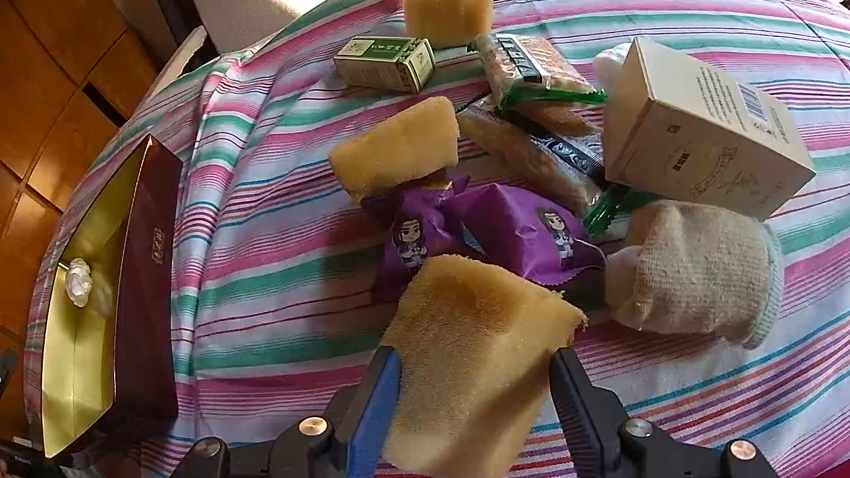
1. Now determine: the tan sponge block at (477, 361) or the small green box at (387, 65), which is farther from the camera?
small green box
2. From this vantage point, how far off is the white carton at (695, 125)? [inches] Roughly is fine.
5
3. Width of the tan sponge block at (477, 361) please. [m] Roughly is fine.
0.06
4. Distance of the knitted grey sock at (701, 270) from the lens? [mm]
117
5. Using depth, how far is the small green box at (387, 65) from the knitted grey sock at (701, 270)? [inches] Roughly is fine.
9
